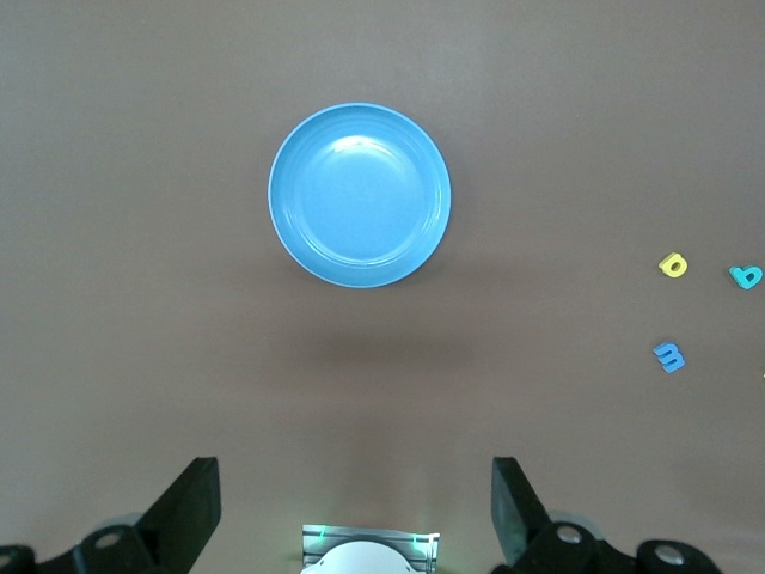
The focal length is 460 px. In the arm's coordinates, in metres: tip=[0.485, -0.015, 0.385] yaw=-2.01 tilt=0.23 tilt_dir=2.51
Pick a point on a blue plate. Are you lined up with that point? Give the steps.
Blue plate: pixel (360, 191)
Where the gripper would land: (391, 241)
Gap right in the picture ≈ -0.034 m
Gap up in the picture ≈ 0.056 m
Picture right, in the arm's axes = (cos(yaw), sin(yaw)) = (cos(-2.01), sin(-2.01)) = (-0.425, -0.905)
Picture up, in the arm's axes = (-sin(yaw), cos(yaw)) = (0.905, -0.425)
Move = gap right * picture right + gap up * picture up = -0.034 * (-0.425, -0.905) + 0.056 * (0.905, -0.425) = (0.065, 0.007) m
Target = tip + move = (0.485, -0.015) + (0.065, 0.007) = (0.550, -0.008) m
Length of the move = sqrt(0.065^2 + 0.007^2) = 0.065 m
Lined up (within 0.02 m)? 0.065 >= 0.02, so no
